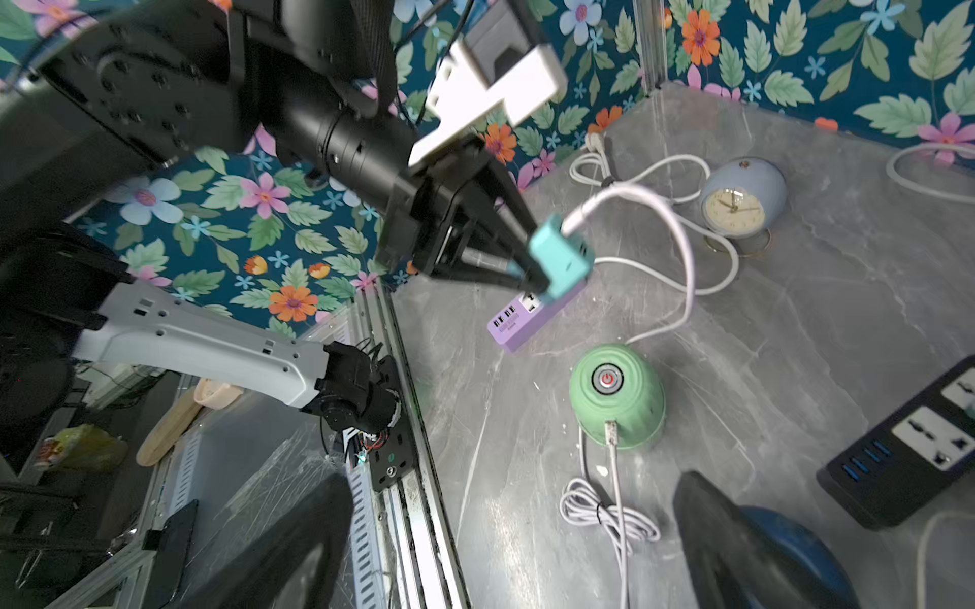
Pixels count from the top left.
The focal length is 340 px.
For which would a laser rangefinder at the camera measure a shorter light flight time: the pale blue clock at (738, 203) or the teal charger block at (561, 258)?
Answer: the teal charger block
Which piece, right or left, would the teal charger block at (561, 258) land in if the picture were sliced top to bottom at a point between the pale blue clock at (738, 203) and the teal charger block at (561, 258)?
Answer: left
Which side of the teal charger block at (561, 258), right or left from the camera's view, is nearer to the pale blue clock at (738, 203) for a hand to reach in?
Answer: right
Suppose the picture is rotated 180 degrees. Which side of the gripper would the mint green grinder at (618, 396) then be on, left or right?
Answer: left
Suppose a depth sensor read the pale blue clock at (738, 203) as exactly as far away as the teal charger block at (561, 258), and the reading for the teal charger block at (561, 258) was accurate. Was the reading for the pale blue clock at (738, 203) too high or too low?
Answer: too low
